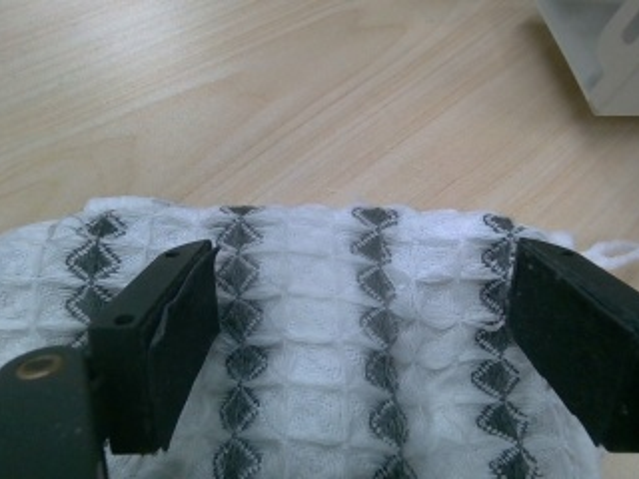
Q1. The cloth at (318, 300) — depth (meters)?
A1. 0.112 meters.

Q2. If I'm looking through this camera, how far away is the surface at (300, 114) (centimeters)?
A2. The camera is 17.2 centimeters from the surface at (300, 114).

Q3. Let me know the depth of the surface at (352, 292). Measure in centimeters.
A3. Roughly 11.4 centimeters from the viewpoint.

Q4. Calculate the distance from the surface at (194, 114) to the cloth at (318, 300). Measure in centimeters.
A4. 9.6 centimeters

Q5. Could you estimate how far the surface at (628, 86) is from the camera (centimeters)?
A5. The depth is 16.6 centimeters.

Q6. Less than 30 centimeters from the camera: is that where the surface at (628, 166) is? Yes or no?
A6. yes

